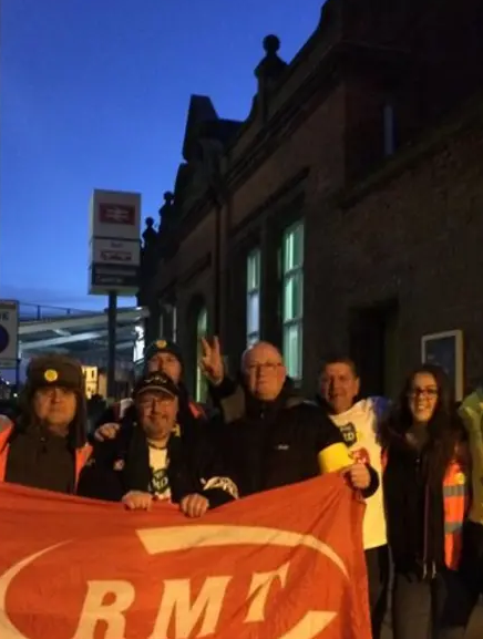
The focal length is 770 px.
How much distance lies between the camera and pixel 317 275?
1120cm

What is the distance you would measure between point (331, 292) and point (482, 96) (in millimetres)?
3790

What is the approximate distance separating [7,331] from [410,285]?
5.06 meters

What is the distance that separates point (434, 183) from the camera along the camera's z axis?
27.3 ft

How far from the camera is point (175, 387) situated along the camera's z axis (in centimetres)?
339

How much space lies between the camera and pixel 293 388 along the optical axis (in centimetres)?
365

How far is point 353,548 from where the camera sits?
3416 mm

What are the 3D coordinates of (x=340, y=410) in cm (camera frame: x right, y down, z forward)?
(49, 45, 374)

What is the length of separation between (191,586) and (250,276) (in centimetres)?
1317

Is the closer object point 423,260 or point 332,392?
point 332,392

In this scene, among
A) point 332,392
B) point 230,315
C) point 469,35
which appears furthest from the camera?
point 230,315

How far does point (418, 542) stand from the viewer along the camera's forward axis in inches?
132

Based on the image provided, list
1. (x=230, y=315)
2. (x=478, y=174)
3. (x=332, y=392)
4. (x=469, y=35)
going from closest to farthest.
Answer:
(x=332, y=392) < (x=478, y=174) < (x=469, y=35) < (x=230, y=315)

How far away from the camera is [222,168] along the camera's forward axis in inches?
665

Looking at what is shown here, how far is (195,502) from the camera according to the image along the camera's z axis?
3091mm

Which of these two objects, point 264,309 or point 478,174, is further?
point 264,309

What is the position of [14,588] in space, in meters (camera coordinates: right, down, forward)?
(-0.90, 1.06, 2.98)

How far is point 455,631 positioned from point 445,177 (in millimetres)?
5730

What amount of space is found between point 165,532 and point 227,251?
1384 centimetres

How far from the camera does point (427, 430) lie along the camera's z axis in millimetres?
3424

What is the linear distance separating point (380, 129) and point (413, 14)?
1716 mm

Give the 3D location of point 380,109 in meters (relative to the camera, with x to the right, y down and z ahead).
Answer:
(1.87, -2.82, 10.56)

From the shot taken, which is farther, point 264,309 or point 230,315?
point 230,315
